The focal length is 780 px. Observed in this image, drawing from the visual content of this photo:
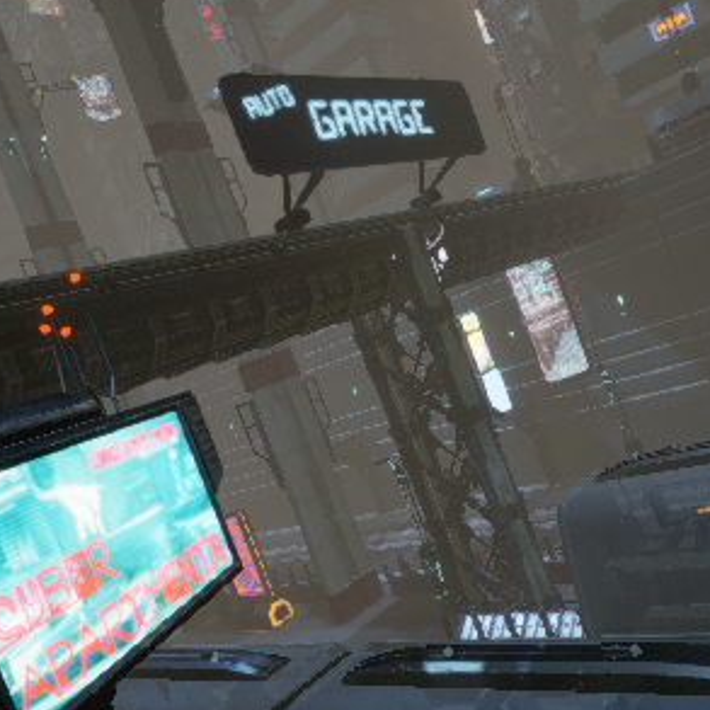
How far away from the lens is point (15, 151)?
37.3m

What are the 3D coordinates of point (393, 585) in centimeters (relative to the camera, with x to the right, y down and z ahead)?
(172, 867, 2982)

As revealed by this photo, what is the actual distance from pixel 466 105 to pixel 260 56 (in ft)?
101

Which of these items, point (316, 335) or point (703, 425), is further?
point (316, 335)

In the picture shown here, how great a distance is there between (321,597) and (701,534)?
2217 centimetres

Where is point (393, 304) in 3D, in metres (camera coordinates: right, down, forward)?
(1.26, -1.45, 22.03)

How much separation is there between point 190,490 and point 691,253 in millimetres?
27167

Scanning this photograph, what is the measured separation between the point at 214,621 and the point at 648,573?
82.4ft

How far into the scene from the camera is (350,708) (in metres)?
12.2

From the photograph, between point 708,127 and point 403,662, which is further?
point 708,127

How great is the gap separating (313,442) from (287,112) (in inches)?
634

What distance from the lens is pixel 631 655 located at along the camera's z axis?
7.88 metres

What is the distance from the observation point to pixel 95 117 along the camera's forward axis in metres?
81.7

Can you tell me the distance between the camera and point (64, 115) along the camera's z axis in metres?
85.4

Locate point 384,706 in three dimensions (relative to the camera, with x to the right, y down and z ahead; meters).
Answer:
(0.58, 5.55, 12.58)

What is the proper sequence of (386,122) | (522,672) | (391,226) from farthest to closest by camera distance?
(391,226) → (386,122) → (522,672)

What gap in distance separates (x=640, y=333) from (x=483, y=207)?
35.9 feet

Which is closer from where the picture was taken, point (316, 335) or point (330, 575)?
point (330, 575)

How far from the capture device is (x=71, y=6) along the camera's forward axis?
7393 cm

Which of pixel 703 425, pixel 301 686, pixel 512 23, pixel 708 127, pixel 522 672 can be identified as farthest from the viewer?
pixel 512 23

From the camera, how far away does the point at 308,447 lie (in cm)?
2982

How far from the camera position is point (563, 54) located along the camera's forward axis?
42724mm

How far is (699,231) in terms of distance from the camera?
92.1 feet
